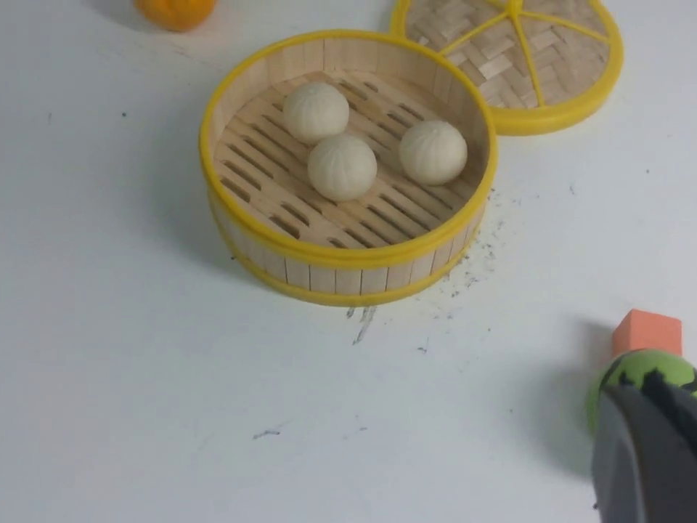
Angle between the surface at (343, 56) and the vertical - 5°
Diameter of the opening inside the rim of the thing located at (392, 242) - 212 millimeters
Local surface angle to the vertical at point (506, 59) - 73°
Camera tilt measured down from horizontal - 56°
